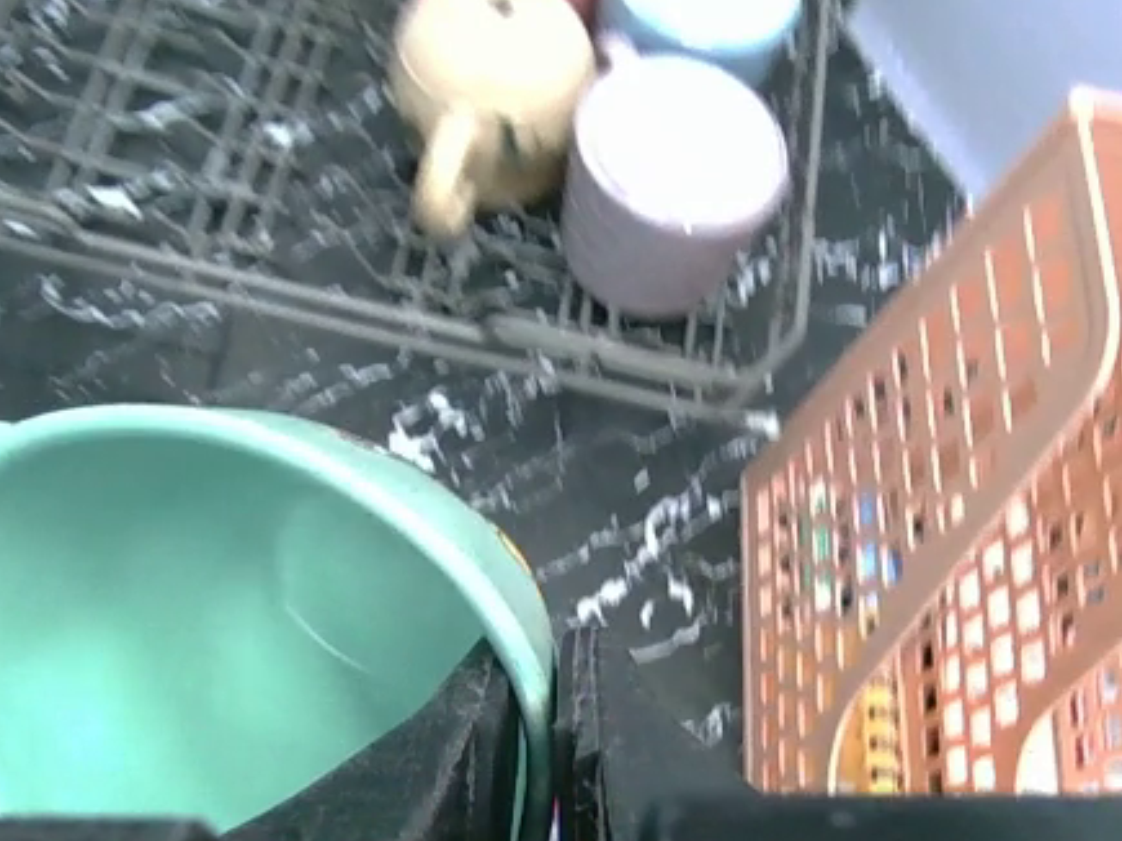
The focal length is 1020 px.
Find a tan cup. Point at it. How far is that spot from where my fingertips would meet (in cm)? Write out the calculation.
Where the fingertips would meet: at (544, 647), depth: about 14.9 cm
Tan cup: at (491, 58), depth: about 46.0 cm
Forward = object depth - fingertip depth = 46.0 - 14.9 = 31.1 cm
Right of the fingertips: about -4.1 cm
Down from the fingertips: about -23.3 cm
Distance = sqrt(forward^2 + right^2 + down^2) = sqrt(31.1^2 + (-4.1)^2 + (-23.3)^2) = 39.1 cm
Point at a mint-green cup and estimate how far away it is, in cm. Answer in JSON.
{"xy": [171, 612], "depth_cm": 16.8}
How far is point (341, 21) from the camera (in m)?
0.566
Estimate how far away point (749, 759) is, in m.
0.474
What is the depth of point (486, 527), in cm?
13.8
